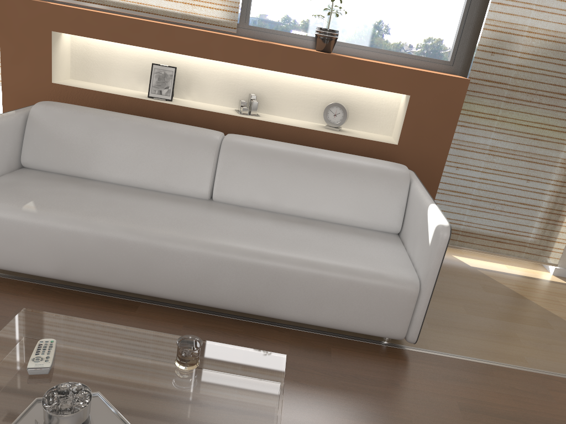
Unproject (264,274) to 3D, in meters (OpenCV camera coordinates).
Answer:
(-0.08, 0.27, 2.17)

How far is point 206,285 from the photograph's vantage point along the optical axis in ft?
7.22

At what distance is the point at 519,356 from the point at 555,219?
1301 mm

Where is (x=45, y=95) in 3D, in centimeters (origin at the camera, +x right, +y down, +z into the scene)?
(-153, -75, 316)

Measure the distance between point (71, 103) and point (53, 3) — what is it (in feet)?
2.04

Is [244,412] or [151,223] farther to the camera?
[151,223]

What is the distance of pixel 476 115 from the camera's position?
3116mm

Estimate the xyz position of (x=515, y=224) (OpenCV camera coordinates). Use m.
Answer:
(1.60, 0.09, 3.36)

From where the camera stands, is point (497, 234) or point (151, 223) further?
point (497, 234)

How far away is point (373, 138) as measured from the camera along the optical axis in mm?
3201

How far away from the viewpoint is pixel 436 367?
7.32 ft

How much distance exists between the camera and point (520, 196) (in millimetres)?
3284

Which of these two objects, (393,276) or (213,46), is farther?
(213,46)

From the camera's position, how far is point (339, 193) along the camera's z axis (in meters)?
2.63

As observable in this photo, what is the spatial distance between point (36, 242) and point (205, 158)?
0.92 meters

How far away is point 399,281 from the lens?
2.16 meters

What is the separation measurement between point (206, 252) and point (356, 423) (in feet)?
3.02

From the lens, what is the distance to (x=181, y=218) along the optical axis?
2351 mm

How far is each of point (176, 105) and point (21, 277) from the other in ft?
4.58

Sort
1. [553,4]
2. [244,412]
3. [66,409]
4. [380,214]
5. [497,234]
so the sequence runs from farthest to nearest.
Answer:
[497,234]
[553,4]
[380,214]
[244,412]
[66,409]

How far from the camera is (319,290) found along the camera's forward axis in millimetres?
2177

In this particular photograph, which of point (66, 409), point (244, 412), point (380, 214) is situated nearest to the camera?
point (66, 409)

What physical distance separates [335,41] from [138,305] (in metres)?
1.95
